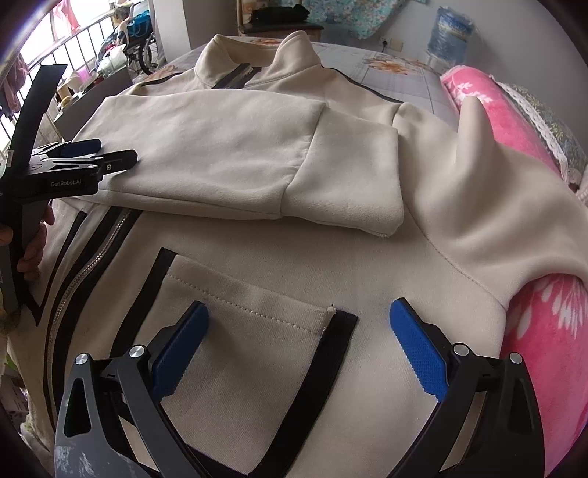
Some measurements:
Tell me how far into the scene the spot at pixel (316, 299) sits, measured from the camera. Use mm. 115 mm
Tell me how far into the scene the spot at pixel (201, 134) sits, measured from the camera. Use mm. 156 mm
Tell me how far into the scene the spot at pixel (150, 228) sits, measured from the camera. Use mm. 131 mm
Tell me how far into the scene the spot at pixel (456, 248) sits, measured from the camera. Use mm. 117 mm
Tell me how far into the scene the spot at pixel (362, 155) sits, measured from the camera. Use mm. 139 mm
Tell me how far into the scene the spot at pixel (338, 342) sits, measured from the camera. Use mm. 105 mm
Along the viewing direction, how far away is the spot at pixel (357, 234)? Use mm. 132 mm
